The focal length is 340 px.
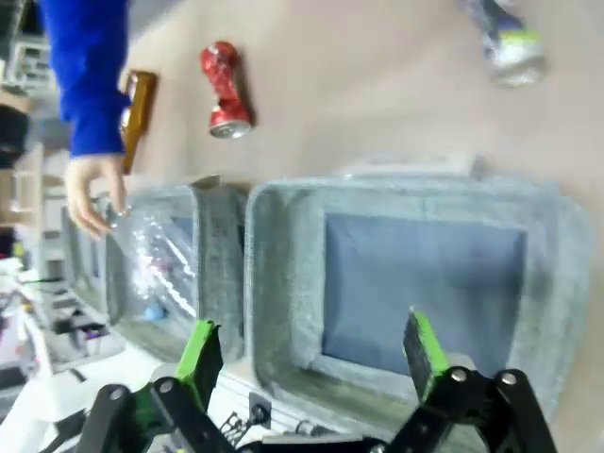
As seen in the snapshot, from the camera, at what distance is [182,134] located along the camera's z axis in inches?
19.79

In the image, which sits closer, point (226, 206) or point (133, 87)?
point (226, 206)

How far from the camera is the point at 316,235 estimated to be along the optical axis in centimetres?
36.2

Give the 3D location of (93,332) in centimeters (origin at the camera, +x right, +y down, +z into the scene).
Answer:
(-155.8, 74.3, 217.4)

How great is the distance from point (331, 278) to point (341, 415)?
0.466 feet

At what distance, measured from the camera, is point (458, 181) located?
0.214 meters

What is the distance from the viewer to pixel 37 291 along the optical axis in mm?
1625

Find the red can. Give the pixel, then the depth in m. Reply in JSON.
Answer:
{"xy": [224, 89], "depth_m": 0.386}

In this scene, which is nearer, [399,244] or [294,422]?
[399,244]

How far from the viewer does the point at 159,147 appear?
542 millimetres

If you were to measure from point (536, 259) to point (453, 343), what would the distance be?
0.111 m

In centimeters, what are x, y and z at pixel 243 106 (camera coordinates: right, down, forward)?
(-7.1, -15.4, 39.2)

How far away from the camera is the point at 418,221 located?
30.2 cm

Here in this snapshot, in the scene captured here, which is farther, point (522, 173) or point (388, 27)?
point (388, 27)

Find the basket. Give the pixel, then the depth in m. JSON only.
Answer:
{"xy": [278, 282], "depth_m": 0.363}

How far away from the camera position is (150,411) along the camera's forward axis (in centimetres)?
8.6

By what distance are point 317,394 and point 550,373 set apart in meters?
0.226

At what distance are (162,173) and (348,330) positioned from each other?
15.61 inches

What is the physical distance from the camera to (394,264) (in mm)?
320
